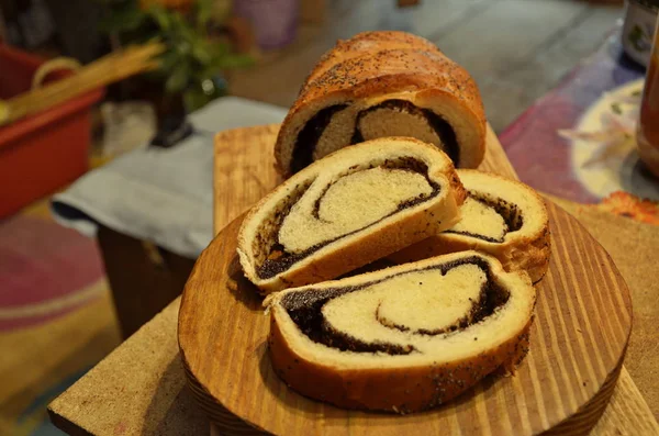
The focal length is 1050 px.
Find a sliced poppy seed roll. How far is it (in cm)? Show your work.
Pixel: (402, 333)
Endpoints: (270, 355), (532, 311)
Apparent size = sqrt((532 - 270)^2 + (355 - 311)^2) = 266 px
Actual size ≈ 12.0 cm
Distance = focal length * actual size / apparent size = 1050 * 12.0 / 266 = 47.4 cm
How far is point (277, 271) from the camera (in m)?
0.53
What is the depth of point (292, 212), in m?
0.56
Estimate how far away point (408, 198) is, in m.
0.54
